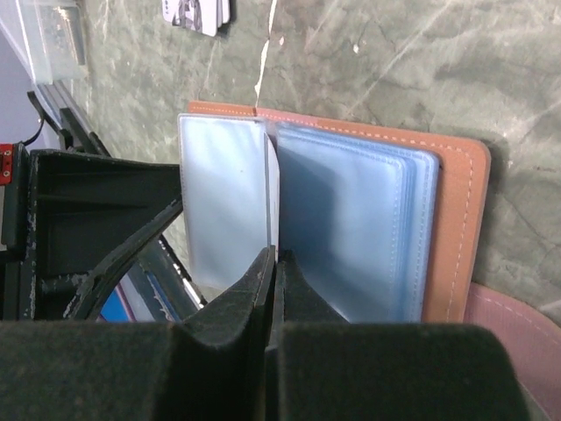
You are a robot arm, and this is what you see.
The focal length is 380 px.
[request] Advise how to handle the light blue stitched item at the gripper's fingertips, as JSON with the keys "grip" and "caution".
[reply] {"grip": "pinch the thin flap lightly between the fingertips", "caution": "avoid pulling hard on the stitching or creasing the cover"}
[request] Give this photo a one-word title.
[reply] Wallets
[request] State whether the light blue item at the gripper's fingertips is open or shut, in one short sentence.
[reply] It is open.
[request] Work out how far the surface at (86,163) is from the camera's viewpoint. Give it in cm.
[reply] 18.6 centimeters
[request] Checking: how far is the card holder seen at (458,219) from my camera right now in cm?
[reply] 10.1 centimeters
[request] The surface at (155,117) closer than 60 centimeters to the lens?
[reply] yes
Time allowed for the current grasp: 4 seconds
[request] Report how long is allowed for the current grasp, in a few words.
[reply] 4 seconds
[request] Which is farther away in this picture, the surface at (391,100) or the surface at (532,208)?
[reply] the surface at (391,100)
